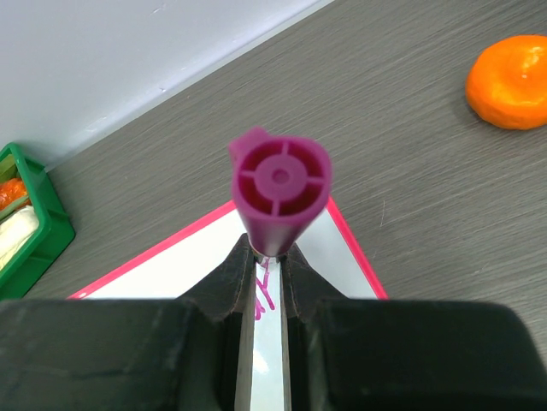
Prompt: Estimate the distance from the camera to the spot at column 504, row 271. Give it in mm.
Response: Approximately 280 mm.

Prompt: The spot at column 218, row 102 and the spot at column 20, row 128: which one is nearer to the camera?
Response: The spot at column 218, row 102.

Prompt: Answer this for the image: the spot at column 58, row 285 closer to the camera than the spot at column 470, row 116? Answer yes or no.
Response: No.

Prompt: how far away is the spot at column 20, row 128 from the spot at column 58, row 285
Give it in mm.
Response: Approximately 287 mm.

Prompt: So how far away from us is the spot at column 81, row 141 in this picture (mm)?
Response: Approximately 625 mm.

